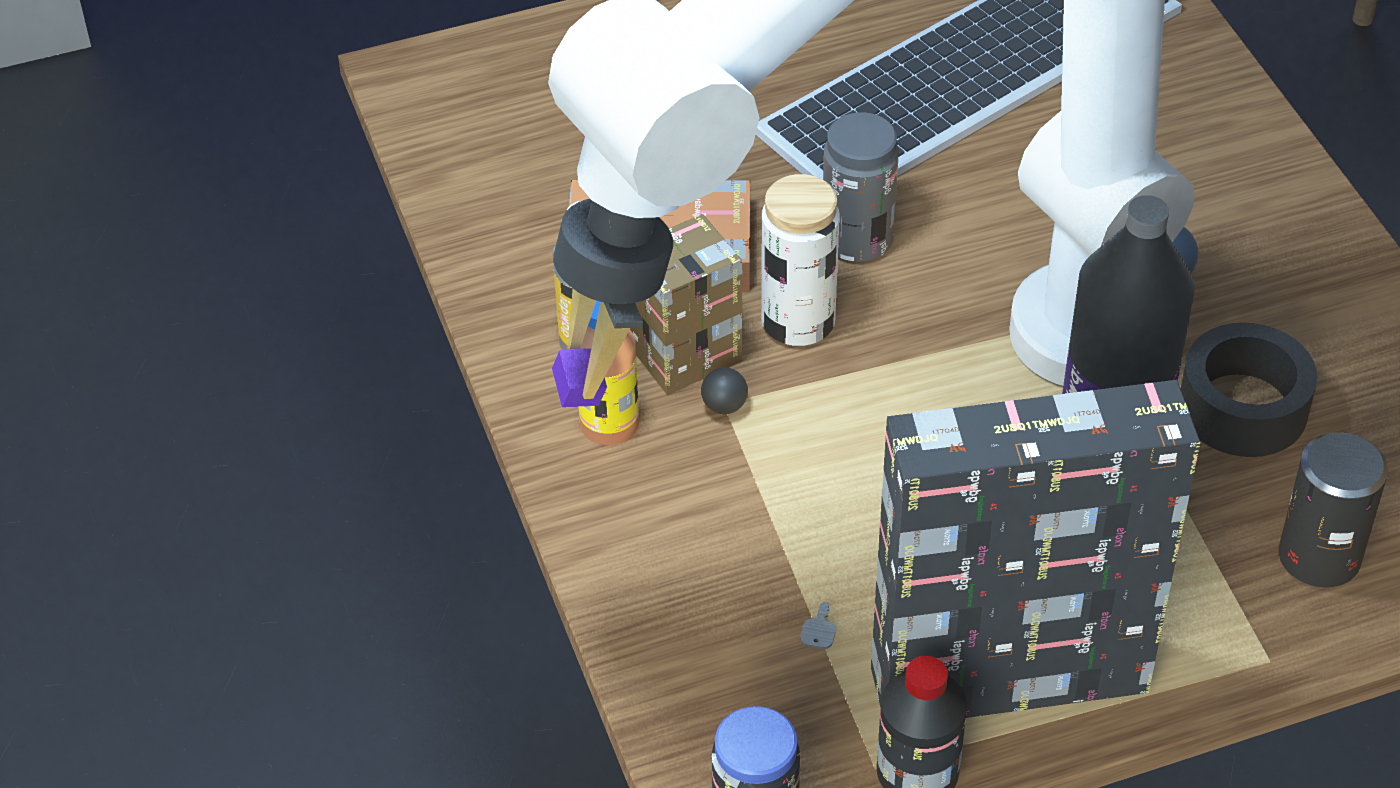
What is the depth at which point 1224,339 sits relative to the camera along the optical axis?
2.17 meters

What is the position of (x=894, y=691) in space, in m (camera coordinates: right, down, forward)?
(0.142, 0.217, 1.876)

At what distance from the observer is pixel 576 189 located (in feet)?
7.61

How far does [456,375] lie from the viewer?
3.26 metres

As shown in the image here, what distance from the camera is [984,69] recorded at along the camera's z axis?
245.4 cm

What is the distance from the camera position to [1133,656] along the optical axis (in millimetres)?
1951

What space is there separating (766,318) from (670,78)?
23.53 inches

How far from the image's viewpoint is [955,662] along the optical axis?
192.0 cm

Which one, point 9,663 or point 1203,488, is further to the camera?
point 9,663

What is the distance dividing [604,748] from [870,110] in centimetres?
85.4

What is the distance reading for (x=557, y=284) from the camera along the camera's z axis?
217.6 cm

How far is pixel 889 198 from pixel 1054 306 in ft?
0.59

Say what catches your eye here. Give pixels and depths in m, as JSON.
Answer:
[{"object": "key", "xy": [818, 630], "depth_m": 2.032}, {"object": "bottle", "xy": [921, 727], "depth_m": 1.861}]

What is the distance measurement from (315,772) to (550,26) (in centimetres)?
89.8

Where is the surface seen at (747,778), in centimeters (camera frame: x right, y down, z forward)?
(3.3, 26.9, 180.5)

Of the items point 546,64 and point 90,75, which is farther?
point 90,75

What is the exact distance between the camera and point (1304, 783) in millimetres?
2842

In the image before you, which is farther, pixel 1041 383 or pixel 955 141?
pixel 955 141
